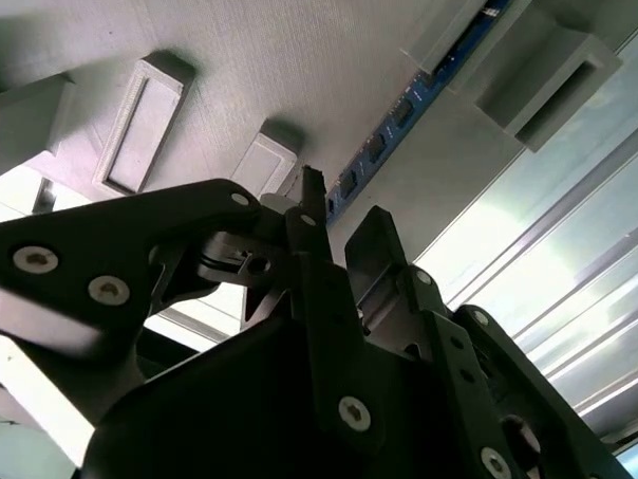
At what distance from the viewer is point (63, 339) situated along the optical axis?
0.06 metres

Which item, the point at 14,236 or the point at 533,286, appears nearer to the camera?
the point at 14,236

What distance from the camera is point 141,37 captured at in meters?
0.15

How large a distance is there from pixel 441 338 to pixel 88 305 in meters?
0.07

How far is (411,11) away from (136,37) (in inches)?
3.80

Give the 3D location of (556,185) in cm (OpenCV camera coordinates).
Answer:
(10.1, -2.3, 18.0)

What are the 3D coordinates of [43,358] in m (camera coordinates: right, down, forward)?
(-0.043, 0.019, 0.064)

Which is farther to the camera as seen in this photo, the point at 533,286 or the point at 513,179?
the point at 533,286

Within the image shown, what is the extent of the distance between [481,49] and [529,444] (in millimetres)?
107

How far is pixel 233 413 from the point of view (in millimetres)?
64

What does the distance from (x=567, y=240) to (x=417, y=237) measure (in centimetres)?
7.0

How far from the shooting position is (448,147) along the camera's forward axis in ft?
0.55

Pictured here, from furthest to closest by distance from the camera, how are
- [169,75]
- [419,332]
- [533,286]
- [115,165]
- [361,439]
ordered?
[533,286] > [115,165] > [169,75] > [419,332] > [361,439]

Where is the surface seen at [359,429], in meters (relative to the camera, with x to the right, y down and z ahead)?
(0.006, 0.030, 0.066)

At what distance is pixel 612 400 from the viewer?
9.89 inches

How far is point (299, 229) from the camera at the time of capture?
11.6 cm

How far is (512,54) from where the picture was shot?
0.15 meters

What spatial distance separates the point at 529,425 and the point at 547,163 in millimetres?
117

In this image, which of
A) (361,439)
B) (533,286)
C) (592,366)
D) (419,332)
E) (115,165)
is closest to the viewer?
(361,439)

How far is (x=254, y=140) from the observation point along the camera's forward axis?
0.16 meters

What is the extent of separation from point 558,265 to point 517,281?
0.78 inches

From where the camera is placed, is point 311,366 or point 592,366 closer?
point 311,366

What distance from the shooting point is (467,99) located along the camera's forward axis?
157 mm
